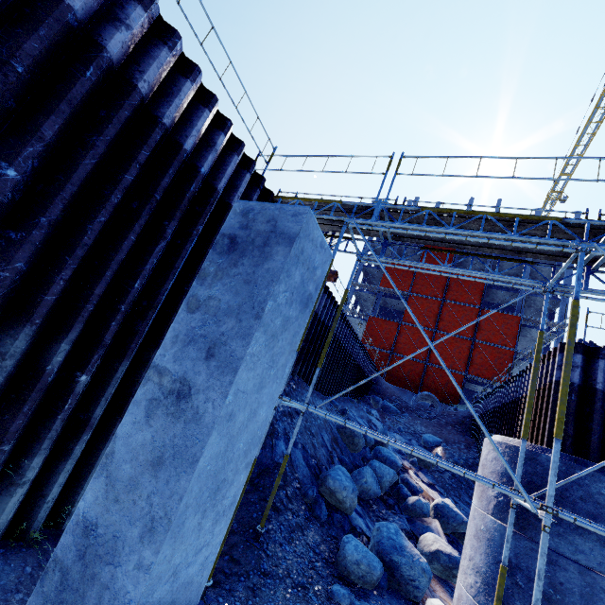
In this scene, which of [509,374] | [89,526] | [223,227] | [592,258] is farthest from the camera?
[509,374]

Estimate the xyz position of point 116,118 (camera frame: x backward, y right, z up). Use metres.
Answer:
(-4.16, -2.55, 2.53)

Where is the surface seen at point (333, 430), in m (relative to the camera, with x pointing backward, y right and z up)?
(-11.91, 1.21, -5.04)

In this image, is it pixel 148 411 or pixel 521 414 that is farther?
pixel 521 414

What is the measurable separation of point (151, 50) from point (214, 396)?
5340 mm

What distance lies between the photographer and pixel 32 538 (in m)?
4.40

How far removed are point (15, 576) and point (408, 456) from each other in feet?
52.7

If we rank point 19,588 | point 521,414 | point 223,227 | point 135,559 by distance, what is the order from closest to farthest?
1. point 135,559
2. point 223,227
3. point 19,588
4. point 521,414

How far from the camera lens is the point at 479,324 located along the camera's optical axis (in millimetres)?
33969

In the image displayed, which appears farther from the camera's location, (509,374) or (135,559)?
(509,374)

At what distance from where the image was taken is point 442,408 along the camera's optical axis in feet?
93.0

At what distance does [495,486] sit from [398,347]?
33.3m

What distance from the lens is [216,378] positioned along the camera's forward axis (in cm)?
166

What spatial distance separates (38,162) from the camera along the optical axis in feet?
11.8

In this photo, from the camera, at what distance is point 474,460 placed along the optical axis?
55.7ft

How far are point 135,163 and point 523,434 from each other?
7.75m

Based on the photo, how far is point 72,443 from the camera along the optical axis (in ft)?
15.3

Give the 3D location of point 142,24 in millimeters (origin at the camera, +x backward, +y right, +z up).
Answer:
(-4219, -2235, 3883)

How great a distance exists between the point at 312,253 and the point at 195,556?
1.91 m

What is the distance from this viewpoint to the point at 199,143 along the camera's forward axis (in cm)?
559

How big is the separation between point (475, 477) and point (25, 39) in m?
7.48

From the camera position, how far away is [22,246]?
11.7 ft
